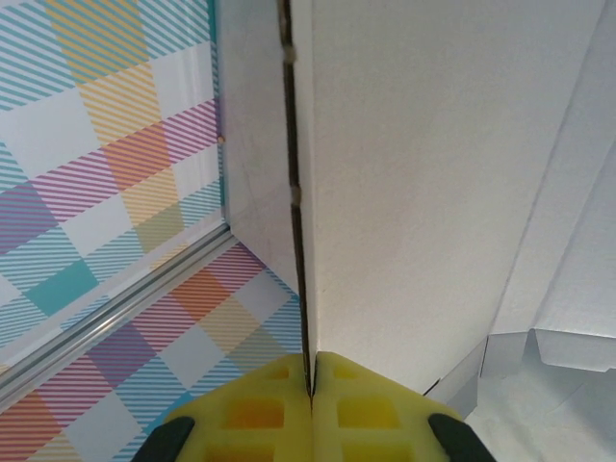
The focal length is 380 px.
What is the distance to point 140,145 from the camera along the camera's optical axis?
517 millimetres

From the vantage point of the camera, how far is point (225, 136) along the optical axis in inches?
23.77

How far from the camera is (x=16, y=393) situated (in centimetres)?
61.0

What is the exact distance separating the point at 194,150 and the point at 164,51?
17.7cm

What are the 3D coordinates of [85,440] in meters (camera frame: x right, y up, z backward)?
(-0.347, -0.330, -0.595)

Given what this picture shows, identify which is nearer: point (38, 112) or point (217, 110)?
point (38, 112)

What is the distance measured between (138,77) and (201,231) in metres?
0.379

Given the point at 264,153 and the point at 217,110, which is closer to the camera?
the point at 264,153

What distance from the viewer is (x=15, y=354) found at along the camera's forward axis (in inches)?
23.69

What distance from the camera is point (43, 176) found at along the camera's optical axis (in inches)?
17.32

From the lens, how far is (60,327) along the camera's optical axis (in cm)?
64.1

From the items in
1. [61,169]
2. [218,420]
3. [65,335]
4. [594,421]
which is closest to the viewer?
[218,420]

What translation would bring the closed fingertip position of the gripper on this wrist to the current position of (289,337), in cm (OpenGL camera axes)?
(-2.9, -16.9, -64.1)

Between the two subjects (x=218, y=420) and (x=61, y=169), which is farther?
(x=61, y=169)

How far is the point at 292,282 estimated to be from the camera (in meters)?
0.710

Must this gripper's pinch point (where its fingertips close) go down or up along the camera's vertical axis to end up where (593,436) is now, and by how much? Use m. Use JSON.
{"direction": "down", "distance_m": 0.175}

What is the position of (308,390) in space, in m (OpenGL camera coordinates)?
(0.001, -0.030, -0.072)

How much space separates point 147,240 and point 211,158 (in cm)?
18.4

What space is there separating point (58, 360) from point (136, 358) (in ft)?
0.410

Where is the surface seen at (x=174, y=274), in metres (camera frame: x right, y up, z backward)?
(-0.260, -0.086, -0.762)

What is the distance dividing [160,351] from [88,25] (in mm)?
530

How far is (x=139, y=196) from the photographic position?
0.580 meters

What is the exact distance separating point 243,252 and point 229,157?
0.910 ft

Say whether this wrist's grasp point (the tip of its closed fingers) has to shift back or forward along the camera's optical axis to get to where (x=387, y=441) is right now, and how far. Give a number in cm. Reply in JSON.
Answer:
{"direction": "back", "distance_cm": 3.5}

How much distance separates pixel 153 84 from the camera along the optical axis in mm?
468

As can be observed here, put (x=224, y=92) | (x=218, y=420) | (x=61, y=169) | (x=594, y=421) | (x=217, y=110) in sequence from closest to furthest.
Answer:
(x=218, y=420), (x=594, y=421), (x=61, y=169), (x=224, y=92), (x=217, y=110)

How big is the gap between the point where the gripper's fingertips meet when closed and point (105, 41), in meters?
0.436
